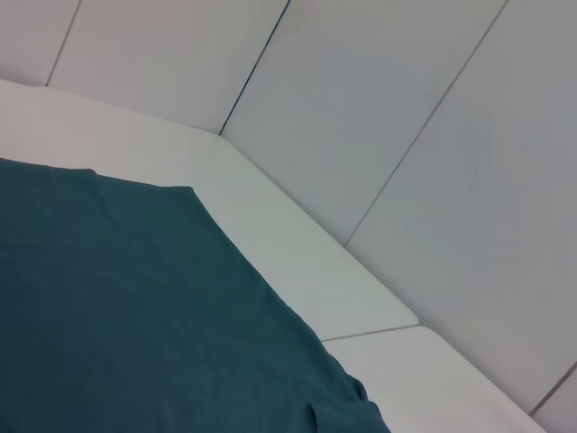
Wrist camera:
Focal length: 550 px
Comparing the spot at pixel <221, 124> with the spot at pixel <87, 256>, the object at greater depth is the spot at pixel <221, 124>.
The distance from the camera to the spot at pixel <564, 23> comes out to 754 millimetres.
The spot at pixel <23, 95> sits 793 millimetres from the camera.
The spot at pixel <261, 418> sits 460 millimetres from the camera.
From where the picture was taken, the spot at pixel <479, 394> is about 725 millimetres away.
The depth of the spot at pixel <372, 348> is 678 millimetres.
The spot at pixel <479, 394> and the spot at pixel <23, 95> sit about 750 millimetres from each other.
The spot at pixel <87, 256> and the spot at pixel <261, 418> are 223 millimetres apart.
